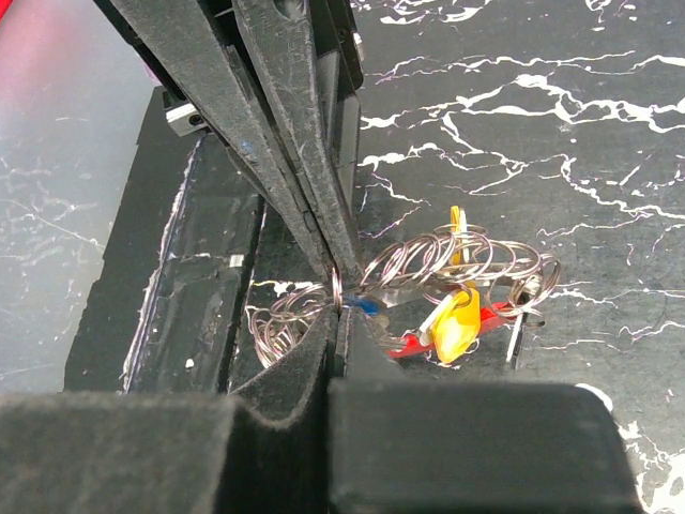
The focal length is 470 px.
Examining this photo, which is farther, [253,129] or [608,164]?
[608,164]

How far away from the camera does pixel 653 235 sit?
0.831 feet

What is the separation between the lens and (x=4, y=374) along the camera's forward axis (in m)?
0.340

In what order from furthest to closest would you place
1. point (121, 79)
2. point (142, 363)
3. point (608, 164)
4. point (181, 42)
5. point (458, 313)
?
point (121, 79) → point (142, 363) → point (608, 164) → point (458, 313) → point (181, 42)

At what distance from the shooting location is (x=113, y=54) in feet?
1.527

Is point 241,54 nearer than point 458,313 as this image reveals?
Yes

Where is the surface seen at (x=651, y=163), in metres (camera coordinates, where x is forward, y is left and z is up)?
(0.270, -0.187, 0.057)

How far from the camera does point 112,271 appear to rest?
0.350 m

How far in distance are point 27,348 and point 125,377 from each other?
9.4cm

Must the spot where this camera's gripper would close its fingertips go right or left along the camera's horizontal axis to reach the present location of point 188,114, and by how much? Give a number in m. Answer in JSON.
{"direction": "left", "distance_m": 0.057}

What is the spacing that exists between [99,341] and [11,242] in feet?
0.471

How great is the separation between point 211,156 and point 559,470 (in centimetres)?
37.6

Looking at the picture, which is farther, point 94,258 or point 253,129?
point 94,258

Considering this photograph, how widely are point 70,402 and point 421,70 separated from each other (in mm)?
359

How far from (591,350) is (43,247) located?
40.3 cm

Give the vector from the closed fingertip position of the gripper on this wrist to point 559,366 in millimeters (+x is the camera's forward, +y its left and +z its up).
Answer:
(90, -116, -39)

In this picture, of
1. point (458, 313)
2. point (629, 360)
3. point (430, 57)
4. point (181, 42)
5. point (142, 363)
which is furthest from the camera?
point (430, 57)

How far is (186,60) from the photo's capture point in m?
0.122

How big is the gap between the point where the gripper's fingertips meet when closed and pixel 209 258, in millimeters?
207

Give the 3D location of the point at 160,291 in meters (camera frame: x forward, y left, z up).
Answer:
(0.332, 0.128, -0.025)

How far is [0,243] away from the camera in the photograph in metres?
0.398

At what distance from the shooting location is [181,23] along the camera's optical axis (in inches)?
4.65

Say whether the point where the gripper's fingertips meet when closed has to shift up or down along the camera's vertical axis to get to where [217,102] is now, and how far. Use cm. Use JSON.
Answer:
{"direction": "up", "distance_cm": 6.1}

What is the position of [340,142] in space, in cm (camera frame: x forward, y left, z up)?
(16.9, 0.0, 4.1)

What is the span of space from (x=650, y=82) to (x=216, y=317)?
1.065 feet

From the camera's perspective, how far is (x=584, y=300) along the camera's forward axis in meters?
0.250

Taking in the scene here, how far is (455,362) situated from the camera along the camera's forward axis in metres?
0.255
